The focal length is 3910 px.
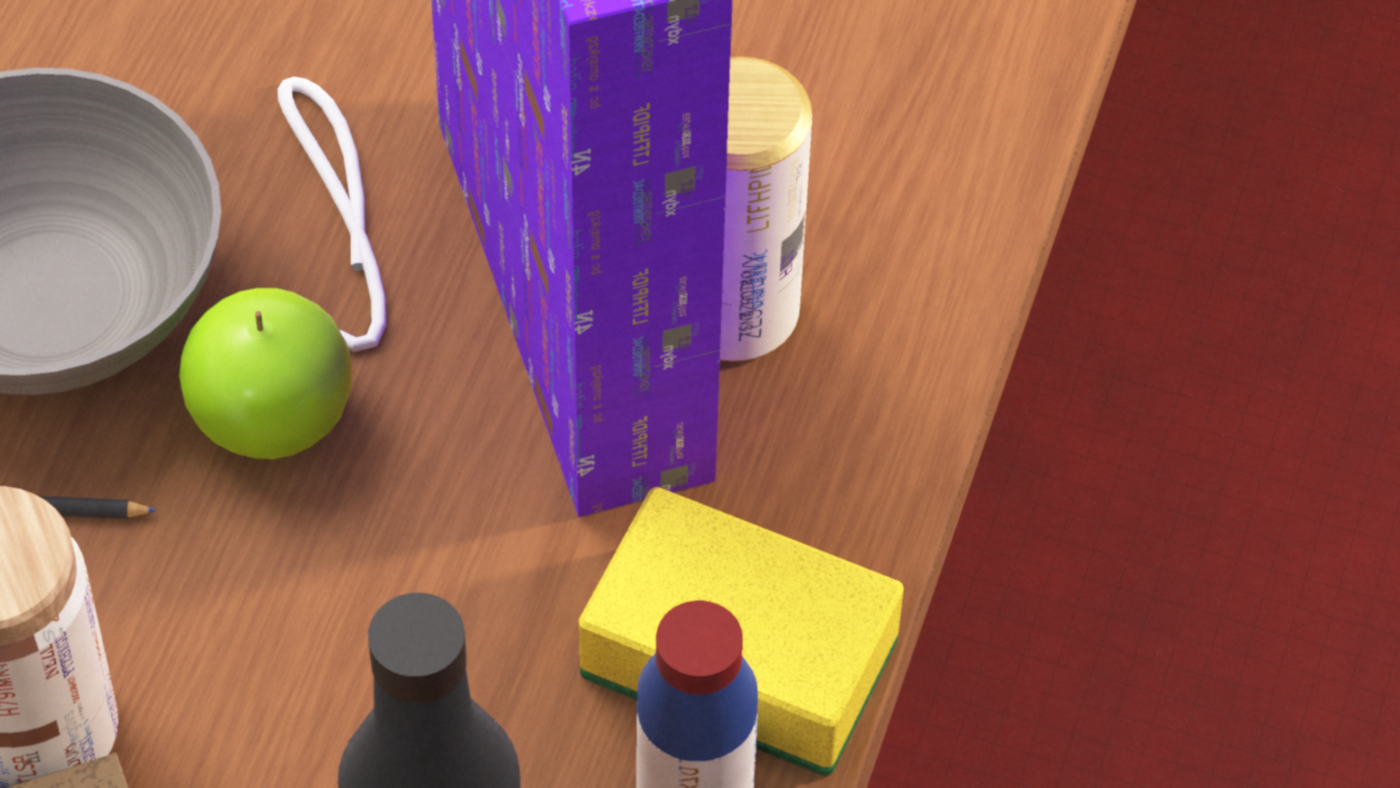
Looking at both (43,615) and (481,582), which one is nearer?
(43,615)

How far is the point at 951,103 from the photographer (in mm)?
1621

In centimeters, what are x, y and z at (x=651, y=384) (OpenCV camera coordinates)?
(-1.8, -0.4, 144.4)

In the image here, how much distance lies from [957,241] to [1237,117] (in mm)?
951

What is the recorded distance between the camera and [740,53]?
1633 mm

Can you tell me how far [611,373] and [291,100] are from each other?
0.25 m

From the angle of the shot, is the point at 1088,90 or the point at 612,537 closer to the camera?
the point at 612,537

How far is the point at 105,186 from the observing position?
5.157 ft

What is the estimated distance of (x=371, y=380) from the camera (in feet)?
5.05

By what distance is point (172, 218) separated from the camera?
1556 mm

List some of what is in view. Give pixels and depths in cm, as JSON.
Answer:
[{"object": "bottle", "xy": [697, 703], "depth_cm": 134.3}]

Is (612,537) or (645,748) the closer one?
(645,748)

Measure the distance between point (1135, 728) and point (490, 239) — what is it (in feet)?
2.67

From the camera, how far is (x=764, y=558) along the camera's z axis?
1.45 m

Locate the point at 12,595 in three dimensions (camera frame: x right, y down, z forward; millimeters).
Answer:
(-235, 69, 1335)

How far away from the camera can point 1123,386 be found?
237.9cm

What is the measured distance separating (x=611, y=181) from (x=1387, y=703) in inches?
41.38

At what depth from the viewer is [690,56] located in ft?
4.23
